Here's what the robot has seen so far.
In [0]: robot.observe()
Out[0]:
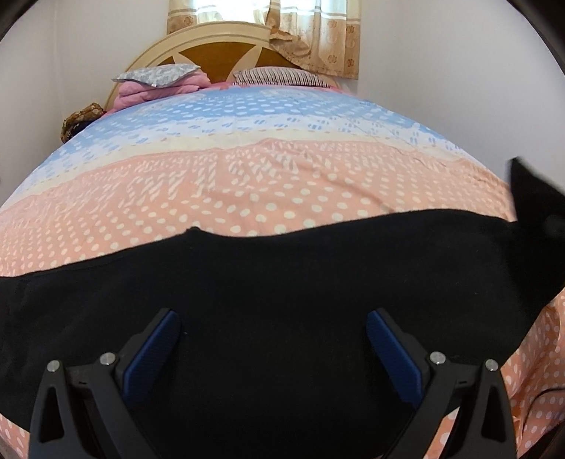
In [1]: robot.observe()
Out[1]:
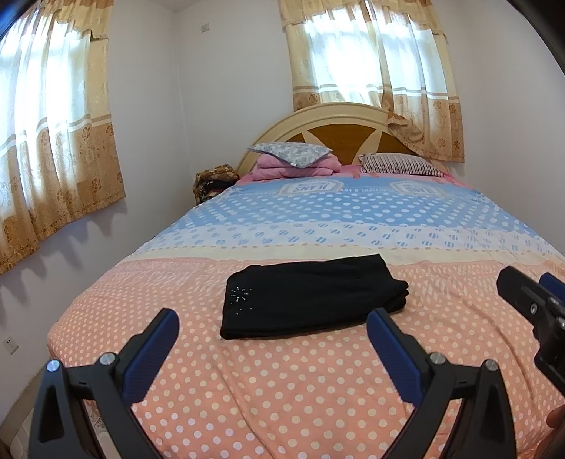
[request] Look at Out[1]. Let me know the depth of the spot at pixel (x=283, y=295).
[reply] 35.0 cm
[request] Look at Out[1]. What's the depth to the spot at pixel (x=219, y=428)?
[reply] 16.6 cm
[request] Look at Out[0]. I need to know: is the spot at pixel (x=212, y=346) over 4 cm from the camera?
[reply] yes
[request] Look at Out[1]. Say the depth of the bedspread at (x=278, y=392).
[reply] 21.2 cm
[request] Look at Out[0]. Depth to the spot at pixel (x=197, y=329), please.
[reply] 10.9 cm
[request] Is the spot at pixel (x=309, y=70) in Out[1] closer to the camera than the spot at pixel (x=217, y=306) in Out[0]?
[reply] no
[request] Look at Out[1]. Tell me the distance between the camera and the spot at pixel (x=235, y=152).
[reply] 194.8 cm
